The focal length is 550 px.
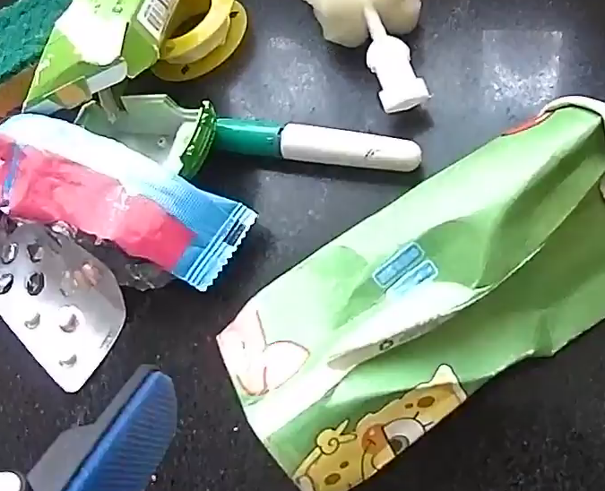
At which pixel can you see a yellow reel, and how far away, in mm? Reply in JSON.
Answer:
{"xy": [211, 23], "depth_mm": 304}

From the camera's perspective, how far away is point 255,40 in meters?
0.316

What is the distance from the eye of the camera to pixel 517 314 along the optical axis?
0.601 feet

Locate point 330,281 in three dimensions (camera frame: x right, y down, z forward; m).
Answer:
(0.009, 0.012, 0.183)

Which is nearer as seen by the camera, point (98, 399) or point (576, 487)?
point (576, 487)

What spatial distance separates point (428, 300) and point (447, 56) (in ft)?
0.523

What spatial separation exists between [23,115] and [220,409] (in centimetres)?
18.4

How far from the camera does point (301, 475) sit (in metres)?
0.158

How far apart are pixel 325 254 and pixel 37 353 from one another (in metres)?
0.191

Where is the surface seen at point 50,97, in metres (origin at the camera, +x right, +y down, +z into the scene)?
(-0.136, -0.075, 0.264)

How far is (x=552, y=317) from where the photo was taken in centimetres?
19.1

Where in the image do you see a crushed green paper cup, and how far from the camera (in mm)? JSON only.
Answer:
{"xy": [444, 293], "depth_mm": 168}

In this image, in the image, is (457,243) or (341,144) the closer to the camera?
(457,243)

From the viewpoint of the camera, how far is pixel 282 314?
0.180 m

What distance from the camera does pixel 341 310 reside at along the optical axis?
0.177m

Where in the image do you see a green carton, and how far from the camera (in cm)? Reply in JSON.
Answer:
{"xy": [122, 14], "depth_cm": 26.2}

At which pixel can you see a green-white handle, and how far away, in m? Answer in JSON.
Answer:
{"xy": [308, 144], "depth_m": 0.262}

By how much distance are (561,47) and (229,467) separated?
0.263 m

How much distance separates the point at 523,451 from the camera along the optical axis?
196 mm

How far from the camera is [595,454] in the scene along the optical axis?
0.608 feet
